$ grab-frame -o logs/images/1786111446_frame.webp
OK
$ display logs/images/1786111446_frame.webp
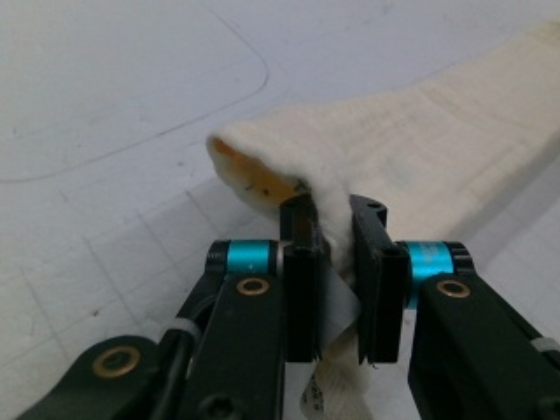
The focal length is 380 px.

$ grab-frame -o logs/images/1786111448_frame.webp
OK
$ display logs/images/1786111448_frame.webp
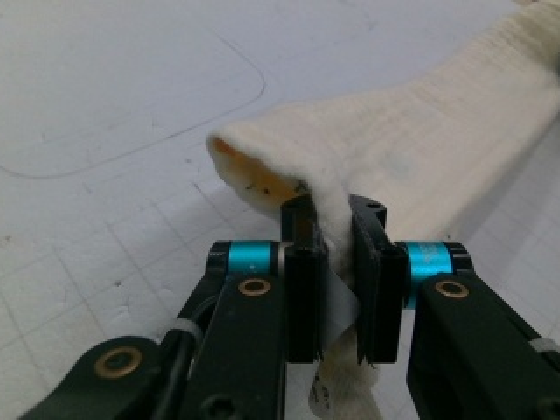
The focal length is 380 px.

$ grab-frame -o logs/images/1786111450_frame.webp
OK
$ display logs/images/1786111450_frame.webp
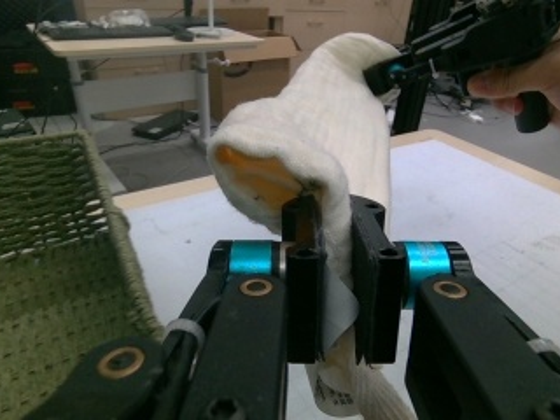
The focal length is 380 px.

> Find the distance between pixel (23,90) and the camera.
From the look of it, pixel (23,90) is 93.7 inches from the camera.
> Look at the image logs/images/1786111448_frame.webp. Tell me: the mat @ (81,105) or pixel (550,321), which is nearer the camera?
Measured from the camera, the closer of the mat @ (81,105) and pixel (550,321) is pixel (550,321).
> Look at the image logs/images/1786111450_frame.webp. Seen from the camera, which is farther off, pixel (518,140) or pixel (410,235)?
Of the pair pixel (518,140) and pixel (410,235), the one farther out is pixel (518,140).
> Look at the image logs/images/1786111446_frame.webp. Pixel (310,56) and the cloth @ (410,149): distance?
As the crow flies, pixel (310,56) to the cloth @ (410,149) is 3.4 inches.
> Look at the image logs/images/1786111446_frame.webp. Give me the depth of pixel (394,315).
The range from the camera to pixel (394,315) is 3.1 inches.
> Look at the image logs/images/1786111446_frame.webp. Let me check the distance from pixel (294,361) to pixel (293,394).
A string stretched from pixel (294,361) to pixel (293,394) would measure 0.6 inches.
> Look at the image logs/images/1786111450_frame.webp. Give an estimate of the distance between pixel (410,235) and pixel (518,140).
The distance from pixel (410,235) to pixel (518,140) is 109.0 inches.
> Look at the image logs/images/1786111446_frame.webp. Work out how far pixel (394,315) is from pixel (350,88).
The direct distance between pixel (394,315) and pixel (350,88) works out to 6.2 inches.
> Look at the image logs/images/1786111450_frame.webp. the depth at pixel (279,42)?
The z-distance from the camera to pixel (279,42) is 97.0 inches.
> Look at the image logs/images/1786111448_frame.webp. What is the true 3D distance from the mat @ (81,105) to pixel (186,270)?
The mat @ (81,105) and pixel (186,270) are 4.3 inches apart.
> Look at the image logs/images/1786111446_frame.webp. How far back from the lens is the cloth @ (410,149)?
The camera is separated from the cloth @ (410,149) by 7.0 inches.
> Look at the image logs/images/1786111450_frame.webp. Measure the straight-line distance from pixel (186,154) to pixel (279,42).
The distance from pixel (186,154) to pixel (279,42) is 38.8 inches.
